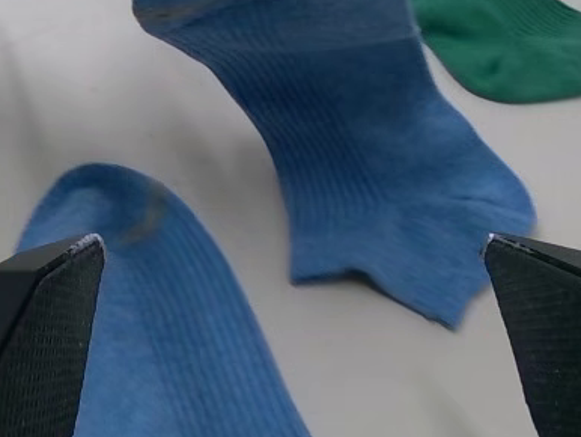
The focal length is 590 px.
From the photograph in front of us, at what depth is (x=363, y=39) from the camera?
0.19 metres

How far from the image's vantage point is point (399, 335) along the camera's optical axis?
20.3 centimetres

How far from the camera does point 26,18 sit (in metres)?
0.33

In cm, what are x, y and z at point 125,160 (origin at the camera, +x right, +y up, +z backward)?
(-7.2, 2.5, -25.2)

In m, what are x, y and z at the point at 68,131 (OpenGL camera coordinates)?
(-0.103, 0.040, -0.265)

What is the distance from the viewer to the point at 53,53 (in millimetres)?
304

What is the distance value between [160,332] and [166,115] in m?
0.12

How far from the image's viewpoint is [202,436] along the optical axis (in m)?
0.17

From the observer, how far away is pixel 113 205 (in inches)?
8.89

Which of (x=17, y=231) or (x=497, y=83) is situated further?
(x=497, y=83)

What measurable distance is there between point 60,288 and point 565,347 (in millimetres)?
70

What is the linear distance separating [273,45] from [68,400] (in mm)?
135

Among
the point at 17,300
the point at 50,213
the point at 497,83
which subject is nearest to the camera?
the point at 17,300

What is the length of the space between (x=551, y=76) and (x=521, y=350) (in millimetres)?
244

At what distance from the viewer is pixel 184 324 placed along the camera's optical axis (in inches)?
7.63

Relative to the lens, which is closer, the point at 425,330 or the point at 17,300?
the point at 17,300

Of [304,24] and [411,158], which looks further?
[411,158]

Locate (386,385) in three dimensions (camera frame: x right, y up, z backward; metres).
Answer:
(0.030, -0.053, -0.193)

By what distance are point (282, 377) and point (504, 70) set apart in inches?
7.87

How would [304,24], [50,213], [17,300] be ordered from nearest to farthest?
[17,300] → [304,24] → [50,213]

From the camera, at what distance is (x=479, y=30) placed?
32.1cm

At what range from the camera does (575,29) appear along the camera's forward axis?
33.1 cm

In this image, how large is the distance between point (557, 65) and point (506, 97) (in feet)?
0.13
